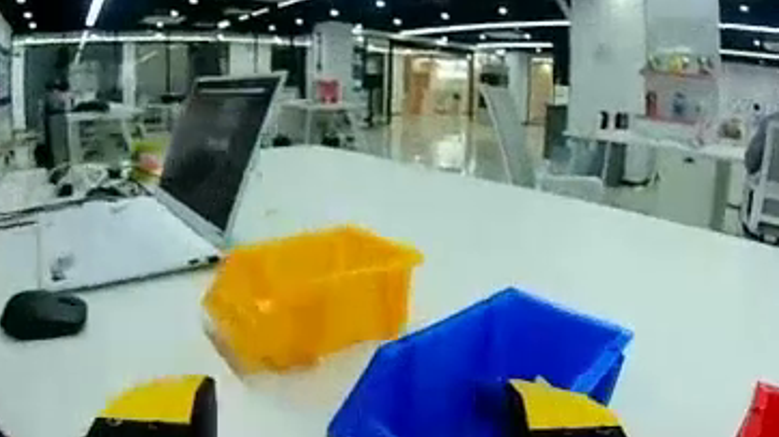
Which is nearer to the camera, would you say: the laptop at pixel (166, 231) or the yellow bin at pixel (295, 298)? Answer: The yellow bin.
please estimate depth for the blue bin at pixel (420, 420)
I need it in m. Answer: Approx. 0.271 metres.
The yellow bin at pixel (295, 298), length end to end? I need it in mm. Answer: Approx. 183 millimetres.
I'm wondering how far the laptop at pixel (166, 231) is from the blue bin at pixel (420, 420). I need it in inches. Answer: Approx. 19.5 inches.
